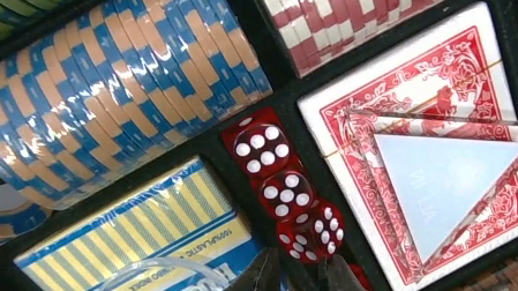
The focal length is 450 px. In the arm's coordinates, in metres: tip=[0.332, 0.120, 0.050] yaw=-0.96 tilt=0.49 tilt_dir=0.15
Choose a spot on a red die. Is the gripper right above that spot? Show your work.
Red die: pixel (312, 236)
Spot straight below the gripper: (297, 251)
Error right in the picture ~ 0.005 m
Error up in the picture ~ 0.006 m
Picture right, in the arm's axes = (cos(yaw), sin(yaw)) = (cos(-0.96), sin(-0.96)) = (0.574, -0.819)
Picture up, in the arm's axes = (-sin(yaw), cos(yaw)) = (0.819, 0.574)
Move = error right * picture right + error up * picture up = 0.005 * (0.574, -0.819) + 0.006 * (0.819, 0.574) = (0.008, -0.001) m
New position = tip + move = (0.332, 0.120) + (0.008, -0.001) = (0.340, 0.119) m
Distance to move = sqrt(0.008**2 + (-0.001)**2) = 0.008 m
Lined up (within 0.02 m)? 0.008 < 0.02, so yes
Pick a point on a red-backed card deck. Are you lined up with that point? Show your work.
Red-backed card deck: pixel (445, 73)
Spot straight below the gripper: (297, 251)
Error right in the picture ~ 0.050 m
Error up in the picture ~ 0.056 m
Picture right, in the arm's axes = (cos(yaw), sin(yaw)) = (cos(-0.96), sin(-0.96)) = (0.574, -0.819)
Picture up, in the arm's axes = (-sin(yaw), cos(yaw)) = (0.819, 0.574)
Move = error right * picture right + error up * picture up = 0.050 * (0.574, -0.819) + 0.056 * (0.819, 0.574) = (0.075, -0.009) m
New position = tip + move = (0.332, 0.120) + (0.075, -0.009) = (0.407, 0.111) m
Distance to move = sqrt(0.075**2 + (-0.009)**2) = 0.076 m
Lined up (within 0.02 m)? 0.076 >= 0.02, so no
